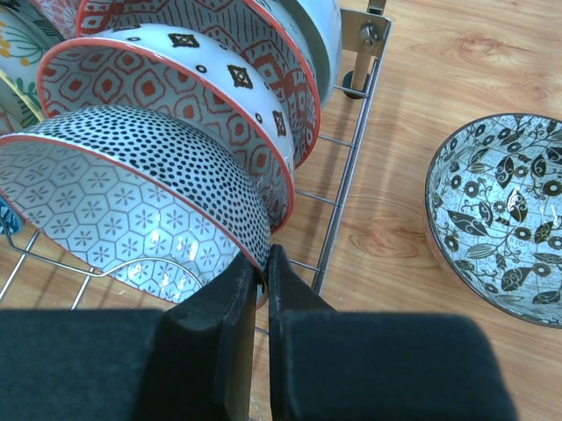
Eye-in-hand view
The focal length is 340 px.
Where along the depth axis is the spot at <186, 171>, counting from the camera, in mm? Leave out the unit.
103
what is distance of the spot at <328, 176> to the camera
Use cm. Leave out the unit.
24.9
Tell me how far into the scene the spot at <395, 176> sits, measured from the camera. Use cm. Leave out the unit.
24.7
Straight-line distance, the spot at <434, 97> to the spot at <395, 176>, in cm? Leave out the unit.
7.8
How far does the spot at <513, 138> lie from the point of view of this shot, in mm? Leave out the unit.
205
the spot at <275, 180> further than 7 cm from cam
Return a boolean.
true
